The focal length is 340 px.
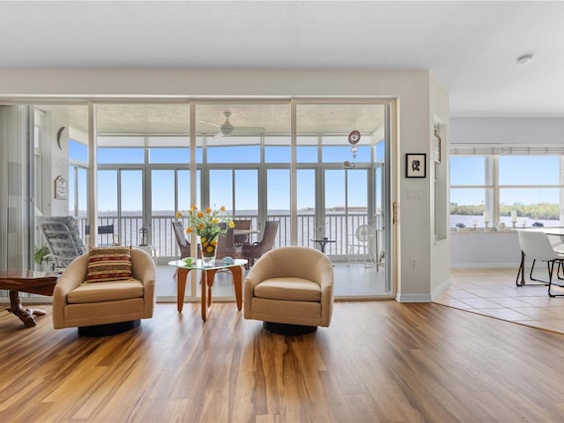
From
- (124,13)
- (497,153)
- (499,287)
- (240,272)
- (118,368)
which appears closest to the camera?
(118,368)

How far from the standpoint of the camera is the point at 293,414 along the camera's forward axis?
1.86 meters

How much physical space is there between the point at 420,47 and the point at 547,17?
1033mm

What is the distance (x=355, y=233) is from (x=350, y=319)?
1.24 meters

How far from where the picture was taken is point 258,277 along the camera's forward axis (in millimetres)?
3332

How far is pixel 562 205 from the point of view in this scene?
6.58 metres

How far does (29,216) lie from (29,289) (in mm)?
1455

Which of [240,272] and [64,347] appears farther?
[240,272]

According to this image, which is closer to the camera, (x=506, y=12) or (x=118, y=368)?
(x=118, y=368)

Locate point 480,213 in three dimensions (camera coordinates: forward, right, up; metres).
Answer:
(6.54, 3.76, -0.05)

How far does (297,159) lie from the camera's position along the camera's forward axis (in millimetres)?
4307

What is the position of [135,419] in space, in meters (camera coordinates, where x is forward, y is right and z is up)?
(1.80, -0.80, -1.13)

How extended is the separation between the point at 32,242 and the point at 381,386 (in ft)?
14.3

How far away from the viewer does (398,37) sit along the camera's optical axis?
3347 mm

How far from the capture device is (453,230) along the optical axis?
6.44 m

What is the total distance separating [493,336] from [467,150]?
14.1 feet

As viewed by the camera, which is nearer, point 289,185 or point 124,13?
point 124,13

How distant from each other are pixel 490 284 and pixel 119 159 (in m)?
5.48

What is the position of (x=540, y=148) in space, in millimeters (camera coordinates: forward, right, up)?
(6490, 4840, 1182)

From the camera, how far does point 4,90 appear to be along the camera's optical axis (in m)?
3.91

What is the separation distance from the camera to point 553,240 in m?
5.41

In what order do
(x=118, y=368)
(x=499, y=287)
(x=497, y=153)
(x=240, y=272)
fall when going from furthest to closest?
1. (x=497, y=153)
2. (x=499, y=287)
3. (x=240, y=272)
4. (x=118, y=368)

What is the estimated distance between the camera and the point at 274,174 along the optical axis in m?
4.32
